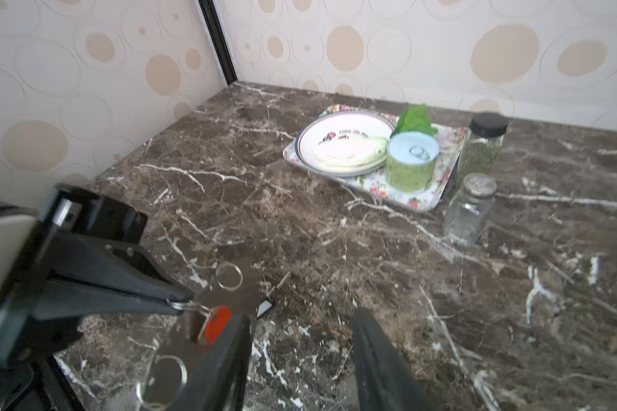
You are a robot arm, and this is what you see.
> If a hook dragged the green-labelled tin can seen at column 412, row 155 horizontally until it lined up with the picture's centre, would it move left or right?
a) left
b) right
a) left
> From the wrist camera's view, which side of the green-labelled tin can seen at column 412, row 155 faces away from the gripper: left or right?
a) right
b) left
a) right
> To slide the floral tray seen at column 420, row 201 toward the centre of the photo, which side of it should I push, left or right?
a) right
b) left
a) right
